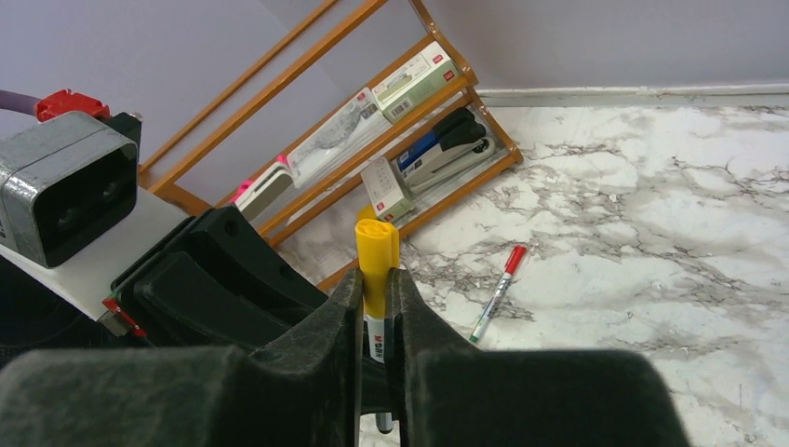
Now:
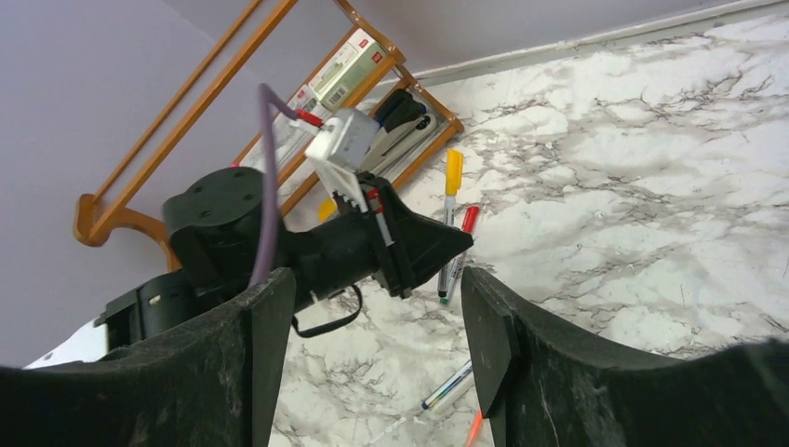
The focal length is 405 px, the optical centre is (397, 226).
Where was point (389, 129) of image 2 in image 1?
[445, 148]
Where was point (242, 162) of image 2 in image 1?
[290, 155]
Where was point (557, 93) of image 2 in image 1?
[631, 143]
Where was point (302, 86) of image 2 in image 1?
[364, 88]
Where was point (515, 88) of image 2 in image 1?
[585, 128]
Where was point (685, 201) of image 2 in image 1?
[759, 292]
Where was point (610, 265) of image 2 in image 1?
[662, 343]
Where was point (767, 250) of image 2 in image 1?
out of view
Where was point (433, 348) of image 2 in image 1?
hidden
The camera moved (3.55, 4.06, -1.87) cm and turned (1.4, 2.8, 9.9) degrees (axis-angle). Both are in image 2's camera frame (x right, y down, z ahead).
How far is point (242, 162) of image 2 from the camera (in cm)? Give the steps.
Match in image 1: (290, 155)
Lens distortion: small
With the camera's turn undone = (290, 155) rotated by (-1.4, -2.8, -9.9) degrees = (259, 185)
Shift in y = 185 − 162 = 23 px
Pixels from centre = 185 − 226 = -41 px
Depth = (focal length × move down − pixels from centre × move ahead) ÷ shift = (405 × 4.06 − (-41) × (-1.87)) ÷ 23 = (1644.3 − 76.67) ÷ 23 = 1567.63 ÷ 23 = 68.2 cm
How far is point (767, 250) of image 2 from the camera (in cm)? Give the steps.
Match in image 1: out of view, so can't triangulate
Depth by eye ≈ 37.2 cm
